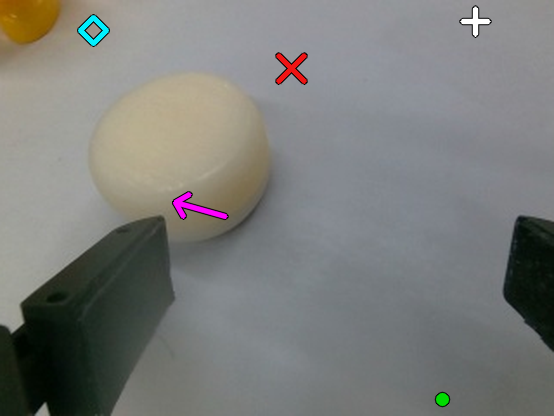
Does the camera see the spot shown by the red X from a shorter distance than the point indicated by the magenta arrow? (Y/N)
N.
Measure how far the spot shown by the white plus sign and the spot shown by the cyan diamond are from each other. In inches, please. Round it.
Approx. 9 inches.
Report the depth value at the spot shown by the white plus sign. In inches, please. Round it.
Approx. 8 inches.
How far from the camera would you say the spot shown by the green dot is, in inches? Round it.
Approx. 5 inches.
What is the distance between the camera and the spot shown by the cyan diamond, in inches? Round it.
Approx. 9 inches.
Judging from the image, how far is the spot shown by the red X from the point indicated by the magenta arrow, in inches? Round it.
Approx. 4 inches.
